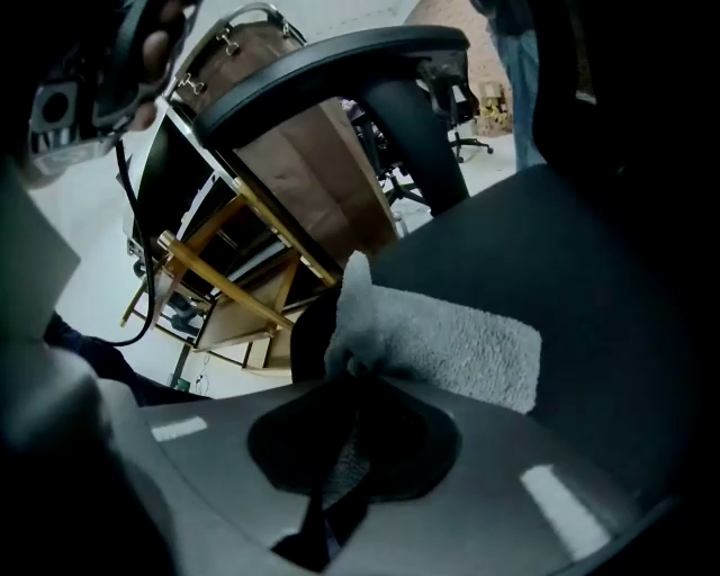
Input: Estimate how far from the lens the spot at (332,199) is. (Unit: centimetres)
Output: ~44.7 cm
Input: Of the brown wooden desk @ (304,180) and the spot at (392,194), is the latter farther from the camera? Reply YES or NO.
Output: YES
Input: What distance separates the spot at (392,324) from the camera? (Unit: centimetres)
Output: ~12.3 cm
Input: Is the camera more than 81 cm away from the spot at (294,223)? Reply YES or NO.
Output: NO
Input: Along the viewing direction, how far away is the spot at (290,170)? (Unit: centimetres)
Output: ~36.6 cm
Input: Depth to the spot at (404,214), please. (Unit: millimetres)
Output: ~1210 mm
